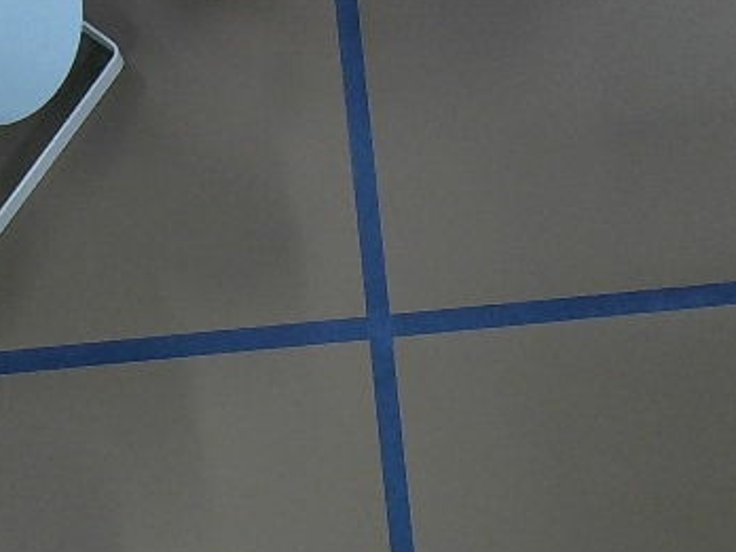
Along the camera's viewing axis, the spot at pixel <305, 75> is 44.1 centimeters out.
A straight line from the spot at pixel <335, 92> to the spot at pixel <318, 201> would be 5.0 centimeters long.
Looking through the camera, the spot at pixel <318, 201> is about 43.5 centimeters away.
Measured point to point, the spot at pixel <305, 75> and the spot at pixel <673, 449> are 22.9 centimeters apart.
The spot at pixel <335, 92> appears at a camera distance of 44.1 centimeters.
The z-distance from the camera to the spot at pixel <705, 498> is 43.3 centimeters.
